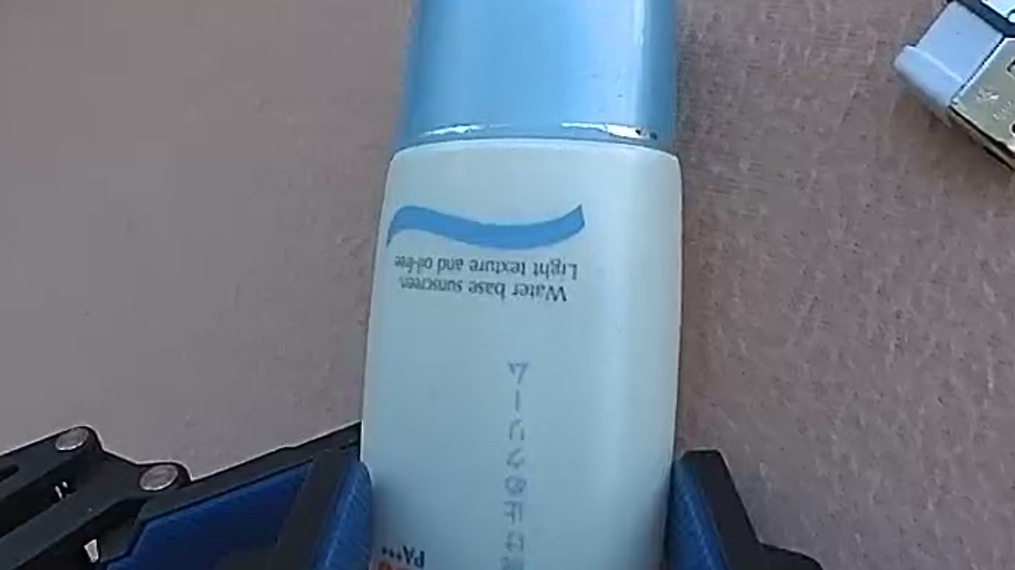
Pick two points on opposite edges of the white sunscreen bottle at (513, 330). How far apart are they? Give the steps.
True span ≈ 4.3 cm
Opposite edges: (370, 323), (677, 339)
Apparent span = √((677 - 370)² + (339 - 323)²) = 307 px
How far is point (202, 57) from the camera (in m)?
0.222
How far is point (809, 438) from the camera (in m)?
0.117
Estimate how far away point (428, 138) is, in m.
0.124
